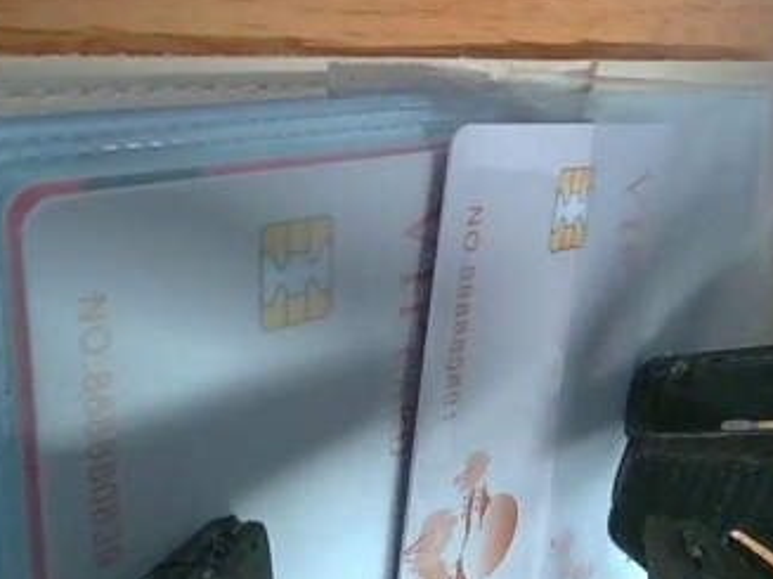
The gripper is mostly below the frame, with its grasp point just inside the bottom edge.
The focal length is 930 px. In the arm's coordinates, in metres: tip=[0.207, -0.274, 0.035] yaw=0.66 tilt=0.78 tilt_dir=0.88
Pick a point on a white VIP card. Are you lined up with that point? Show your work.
White VIP card: pixel (216, 327)
Going straight down, the gripper lands at: (356, 504)
Gap right in the image ≈ -0.016 m
Gap up in the image ≈ 0.026 m
Image right, in the arm's axes = (cos(yaw), sin(yaw)) = (cos(0.66), sin(0.66)) = (0.790, 0.613)
Image up, in the arm's axes = (-sin(yaw), cos(yaw)) = (-0.613, 0.790)
Move = gap right × image right + gap up × image up = -0.016 × (0.790, 0.613) + 0.026 × (-0.613, 0.790) = (-0.029, 0.011) m
New position = tip + move = (0.207, -0.274) + (-0.029, 0.011) = (0.178, -0.263) m
Distance to move = √((-0.029)² + 0.011²) = 0.031 m
Lined up (within 0.02 m)? 0.031 ≥ 0.02, so no
